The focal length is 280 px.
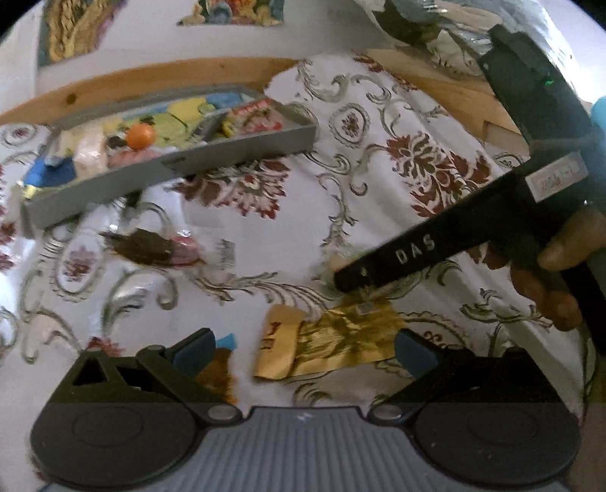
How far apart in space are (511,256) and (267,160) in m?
0.267

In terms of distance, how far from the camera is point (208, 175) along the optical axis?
0.275 m

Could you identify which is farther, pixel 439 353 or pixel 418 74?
pixel 418 74

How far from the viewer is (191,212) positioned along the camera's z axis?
0.812ft

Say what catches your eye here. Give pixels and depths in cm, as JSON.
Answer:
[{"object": "crumpled gold foil packet", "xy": [330, 341], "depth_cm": 18.0}]

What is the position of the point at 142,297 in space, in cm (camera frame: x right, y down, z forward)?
(-12.6, 2.6, 19.1)

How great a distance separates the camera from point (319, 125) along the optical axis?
37.1 cm

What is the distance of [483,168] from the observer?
265 millimetres

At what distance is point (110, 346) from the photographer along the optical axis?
16.3 cm

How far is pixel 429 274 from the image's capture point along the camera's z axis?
22.5 centimetres

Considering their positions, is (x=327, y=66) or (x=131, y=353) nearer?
(x=131, y=353)

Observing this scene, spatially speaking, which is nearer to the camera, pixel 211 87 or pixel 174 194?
pixel 174 194

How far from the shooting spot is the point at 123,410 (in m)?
0.051

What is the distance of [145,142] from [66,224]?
12.9cm

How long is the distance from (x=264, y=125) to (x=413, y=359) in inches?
11.56

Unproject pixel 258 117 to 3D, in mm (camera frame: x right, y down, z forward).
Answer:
(-57, -177, 307)

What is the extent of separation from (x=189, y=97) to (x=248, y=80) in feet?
0.389

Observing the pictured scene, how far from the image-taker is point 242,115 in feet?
1.177
